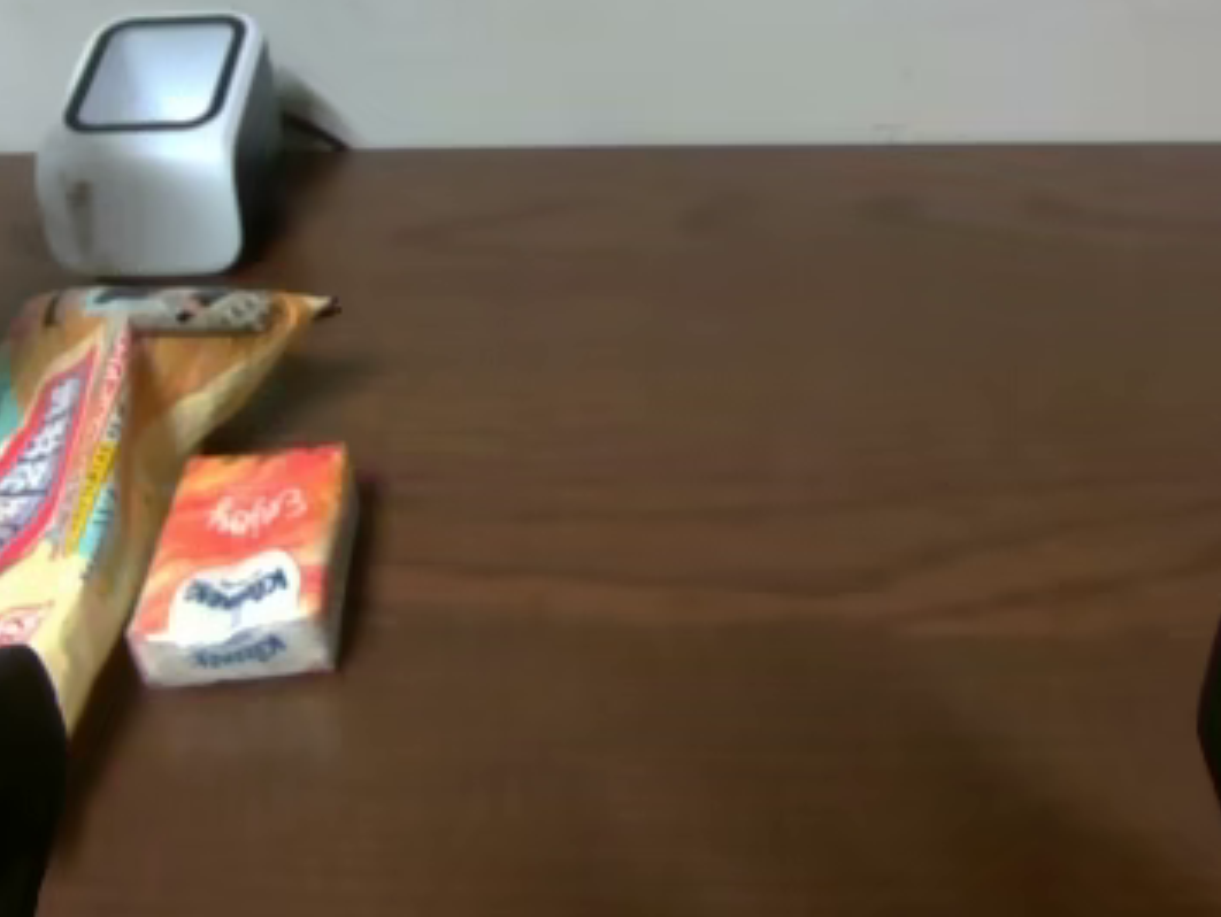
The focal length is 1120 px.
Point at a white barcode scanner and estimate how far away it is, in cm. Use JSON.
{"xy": [153, 160], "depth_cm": 47.4}
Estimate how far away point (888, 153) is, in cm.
59.1
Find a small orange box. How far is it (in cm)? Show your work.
Position in the image: (239, 618)
Edges: (153, 565), (346, 565)
Size in pixels = 346 − 153 = 193 px
Physical size ≈ 5.3 cm
Distance from the camera = focal length × physical size / size in pixels = 1120 × 5.3 / 193 = 30.8 cm
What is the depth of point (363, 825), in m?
0.26
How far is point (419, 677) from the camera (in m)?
0.30
